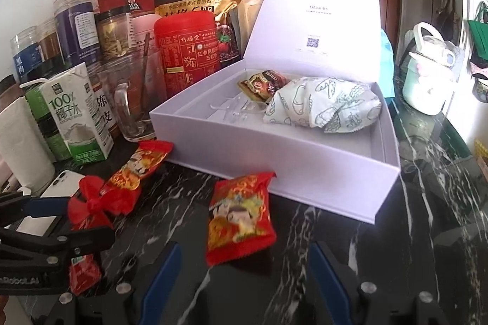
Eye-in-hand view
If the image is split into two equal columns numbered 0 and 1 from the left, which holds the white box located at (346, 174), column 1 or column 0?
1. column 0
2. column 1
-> 2
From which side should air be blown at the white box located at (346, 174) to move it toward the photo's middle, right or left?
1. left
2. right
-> 2
